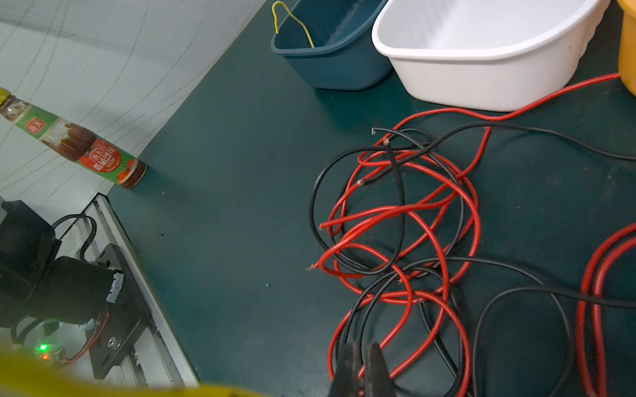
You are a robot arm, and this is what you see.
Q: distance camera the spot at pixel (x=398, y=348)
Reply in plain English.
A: About 0.175 m from the camera.
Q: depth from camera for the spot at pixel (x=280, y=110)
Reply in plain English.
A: Maybe 0.409 m.
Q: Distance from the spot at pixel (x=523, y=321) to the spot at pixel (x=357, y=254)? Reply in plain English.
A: They're about 0.118 m apart.
